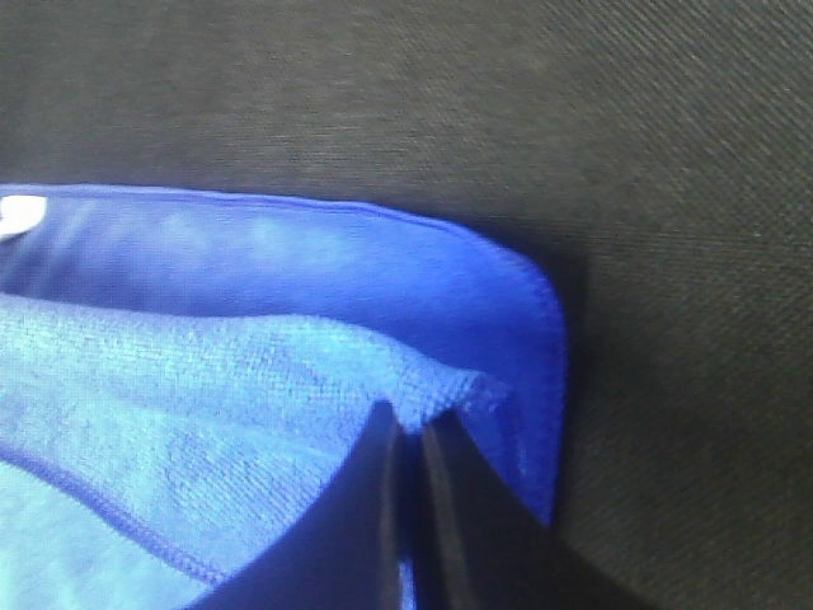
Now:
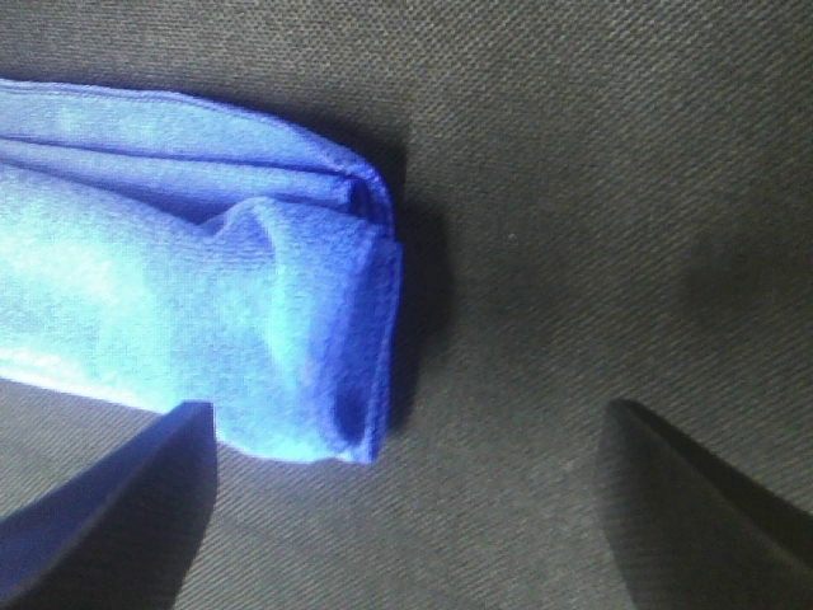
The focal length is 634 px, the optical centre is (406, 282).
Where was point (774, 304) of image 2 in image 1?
out of view
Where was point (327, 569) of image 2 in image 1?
out of view
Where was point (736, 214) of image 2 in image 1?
out of view
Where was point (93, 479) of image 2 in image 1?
on the gripper
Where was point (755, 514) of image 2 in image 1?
on the gripper
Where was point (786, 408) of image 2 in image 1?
out of view
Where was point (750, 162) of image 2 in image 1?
out of view
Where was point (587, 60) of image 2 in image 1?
out of view
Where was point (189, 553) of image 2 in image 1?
on the gripper
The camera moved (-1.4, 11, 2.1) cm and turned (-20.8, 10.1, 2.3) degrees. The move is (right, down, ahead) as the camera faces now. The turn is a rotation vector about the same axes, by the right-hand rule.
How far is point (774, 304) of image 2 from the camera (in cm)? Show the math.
In image 1: out of view, so can't triangulate
Depth by eye ≈ 14.5 cm
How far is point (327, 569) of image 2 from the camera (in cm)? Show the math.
In image 1: out of view, so can't triangulate
Depth by eye ≈ 18.8 cm
